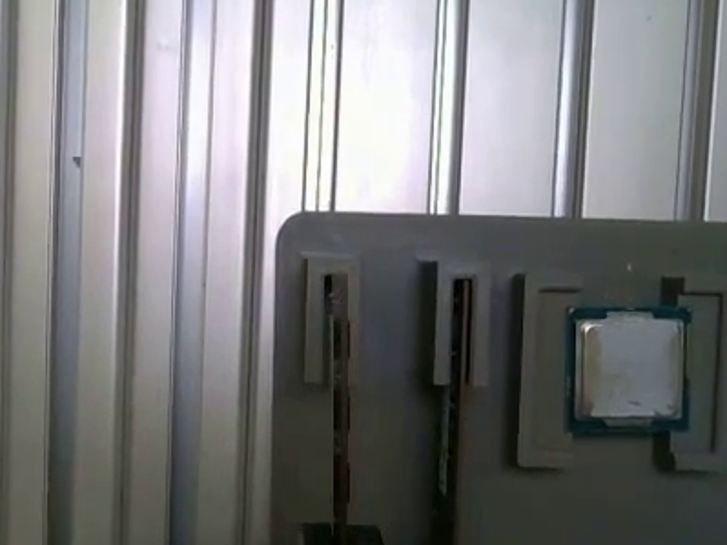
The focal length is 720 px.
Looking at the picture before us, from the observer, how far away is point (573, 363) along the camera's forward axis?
21.7cm

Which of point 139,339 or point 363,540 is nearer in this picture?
point 363,540

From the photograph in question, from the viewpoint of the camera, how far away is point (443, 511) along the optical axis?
0.716 ft

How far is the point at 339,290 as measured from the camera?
0.671ft

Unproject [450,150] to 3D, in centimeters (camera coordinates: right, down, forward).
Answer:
(2.7, -3.8, 23.1)

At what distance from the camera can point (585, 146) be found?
235 mm

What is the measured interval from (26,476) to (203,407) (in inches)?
2.40

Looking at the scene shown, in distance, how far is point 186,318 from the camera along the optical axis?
222 mm

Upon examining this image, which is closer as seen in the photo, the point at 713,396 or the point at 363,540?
the point at 363,540

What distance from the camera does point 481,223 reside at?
0.226m

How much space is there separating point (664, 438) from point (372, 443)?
89 mm

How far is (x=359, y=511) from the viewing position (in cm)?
21.9

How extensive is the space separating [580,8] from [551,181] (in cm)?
5.5

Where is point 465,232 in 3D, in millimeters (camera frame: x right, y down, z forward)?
(30, -12, 224)

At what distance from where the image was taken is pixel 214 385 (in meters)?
0.222

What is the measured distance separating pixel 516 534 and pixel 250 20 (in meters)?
0.180
